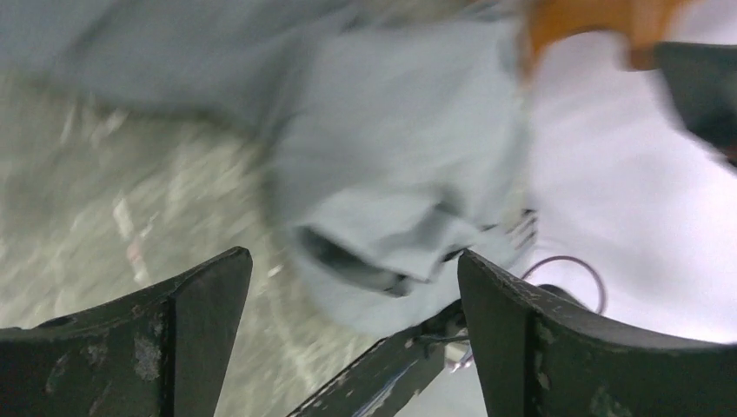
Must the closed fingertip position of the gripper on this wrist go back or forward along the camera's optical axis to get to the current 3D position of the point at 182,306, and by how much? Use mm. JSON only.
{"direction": "back", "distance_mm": 53}

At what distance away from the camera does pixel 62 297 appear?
0.617ft

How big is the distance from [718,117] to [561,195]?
1.390ft

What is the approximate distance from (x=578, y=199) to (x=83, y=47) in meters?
0.707

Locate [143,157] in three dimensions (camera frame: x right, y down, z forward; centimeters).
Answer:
(-12.3, -2.9, 20.5)

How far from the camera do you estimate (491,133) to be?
0.270 m

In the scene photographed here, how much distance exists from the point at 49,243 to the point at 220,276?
12.3cm

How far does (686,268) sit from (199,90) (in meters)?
0.723

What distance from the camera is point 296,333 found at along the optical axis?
312 mm

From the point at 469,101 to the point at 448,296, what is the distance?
280mm

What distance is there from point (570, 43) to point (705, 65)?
1.258 ft

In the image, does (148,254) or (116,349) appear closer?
(116,349)

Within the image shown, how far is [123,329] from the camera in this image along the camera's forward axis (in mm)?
73

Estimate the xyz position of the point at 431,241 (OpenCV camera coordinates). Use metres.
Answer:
(0.053, 0.025, 0.313)

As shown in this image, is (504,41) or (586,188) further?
(586,188)

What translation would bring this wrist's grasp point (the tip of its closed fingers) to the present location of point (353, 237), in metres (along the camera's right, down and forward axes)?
(-0.003, 0.000, 0.091)

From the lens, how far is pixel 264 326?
0.286 m

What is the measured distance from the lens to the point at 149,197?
0.692ft

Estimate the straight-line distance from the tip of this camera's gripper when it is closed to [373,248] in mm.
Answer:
111

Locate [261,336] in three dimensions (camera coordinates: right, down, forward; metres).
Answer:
(-0.081, 0.096, 0.285)

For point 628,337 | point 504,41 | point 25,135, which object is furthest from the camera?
point 504,41

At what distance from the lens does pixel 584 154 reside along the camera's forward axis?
0.632 m

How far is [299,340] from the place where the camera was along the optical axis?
31.6 centimetres

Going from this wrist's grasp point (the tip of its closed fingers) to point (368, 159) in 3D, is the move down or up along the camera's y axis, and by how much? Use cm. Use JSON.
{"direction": "up", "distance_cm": 4.4}

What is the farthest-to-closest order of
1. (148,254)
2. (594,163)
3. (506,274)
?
(594,163) → (148,254) → (506,274)

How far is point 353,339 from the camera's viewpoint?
0.371 m

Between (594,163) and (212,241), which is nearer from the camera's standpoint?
(212,241)
